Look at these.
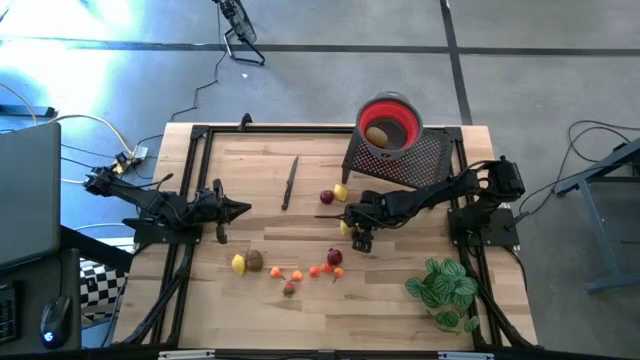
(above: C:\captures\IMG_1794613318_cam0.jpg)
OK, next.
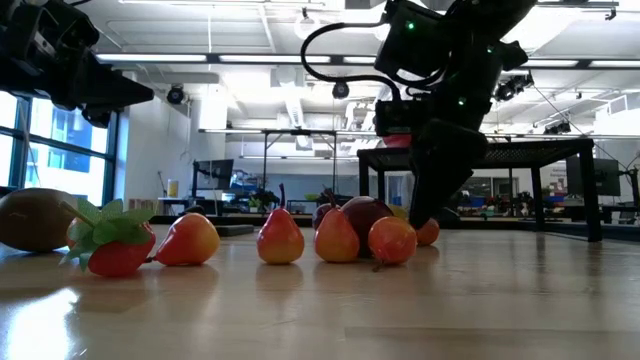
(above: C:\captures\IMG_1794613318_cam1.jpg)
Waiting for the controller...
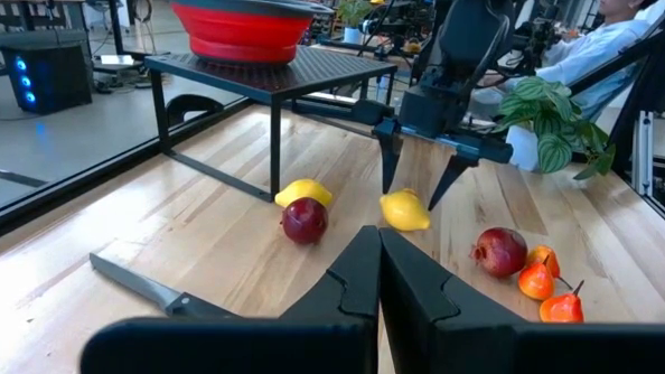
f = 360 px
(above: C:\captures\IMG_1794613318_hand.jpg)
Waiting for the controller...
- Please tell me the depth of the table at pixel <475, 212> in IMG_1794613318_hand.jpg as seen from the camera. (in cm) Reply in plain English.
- Measured from the camera, the table at pixel <475, 212> in IMG_1794613318_hand.jpg is 47.8 centimeters away.
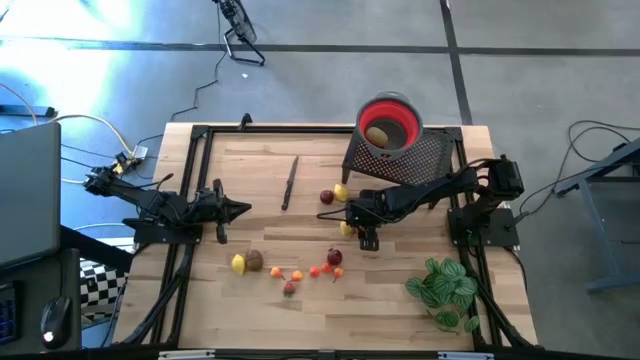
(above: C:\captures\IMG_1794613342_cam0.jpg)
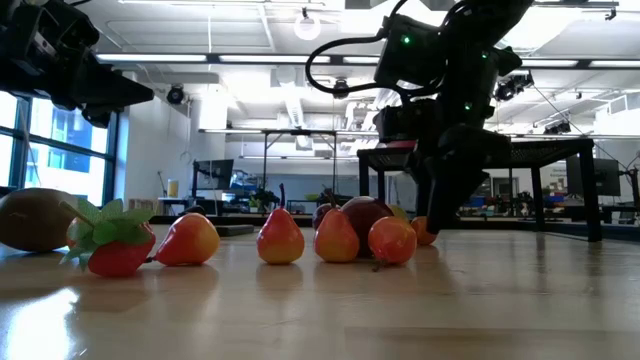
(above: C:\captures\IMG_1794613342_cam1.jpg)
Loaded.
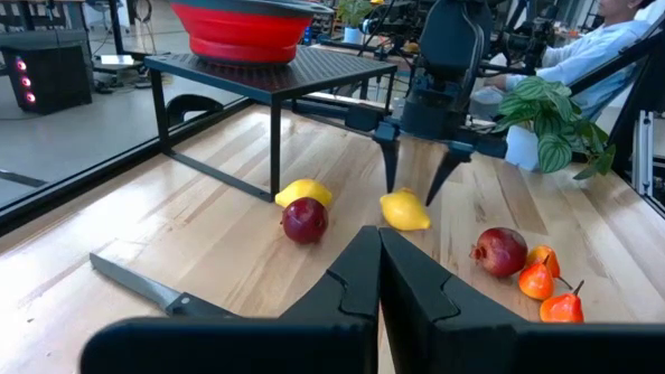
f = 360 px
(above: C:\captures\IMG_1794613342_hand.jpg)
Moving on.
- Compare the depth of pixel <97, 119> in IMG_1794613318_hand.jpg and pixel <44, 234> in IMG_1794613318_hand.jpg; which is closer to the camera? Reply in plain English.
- Of pixel <97, 119> in IMG_1794613318_hand.jpg and pixel <44, 234> in IMG_1794613318_hand.jpg, the camera is closer to pixel <44, 234> in IMG_1794613318_hand.jpg.
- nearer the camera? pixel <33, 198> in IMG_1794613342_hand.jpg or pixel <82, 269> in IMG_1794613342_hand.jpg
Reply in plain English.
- In the comparison between pixel <33, 198> in IMG_1794613342_hand.jpg and pixel <82, 269> in IMG_1794613342_hand.jpg, the closer to the camera is pixel <82, 269> in IMG_1794613342_hand.jpg.
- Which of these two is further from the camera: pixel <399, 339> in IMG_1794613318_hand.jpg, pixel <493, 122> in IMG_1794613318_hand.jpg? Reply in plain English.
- Out of pixel <399, 339> in IMG_1794613318_hand.jpg and pixel <493, 122> in IMG_1794613318_hand.jpg, the one further from the camera is pixel <493, 122> in IMG_1794613318_hand.jpg.
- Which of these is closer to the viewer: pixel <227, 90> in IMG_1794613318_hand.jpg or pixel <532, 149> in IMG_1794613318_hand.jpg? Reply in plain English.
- In the comparison between pixel <227, 90> in IMG_1794613318_hand.jpg and pixel <532, 149> in IMG_1794613318_hand.jpg, the closer to the camera is pixel <227, 90> in IMG_1794613318_hand.jpg.
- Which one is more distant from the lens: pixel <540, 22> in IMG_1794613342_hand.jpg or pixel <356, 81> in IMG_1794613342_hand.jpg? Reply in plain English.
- Between pixel <356, 81> in IMG_1794613342_hand.jpg and pixel <540, 22> in IMG_1794613342_hand.jpg, the one that lies farther from the camera is pixel <540, 22> in IMG_1794613342_hand.jpg.
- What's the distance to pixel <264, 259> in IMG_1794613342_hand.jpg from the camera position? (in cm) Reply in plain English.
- The estimated depth of pixel <264, 259> in IMG_1794613342_hand.jpg from the camera is 35.6 centimeters.
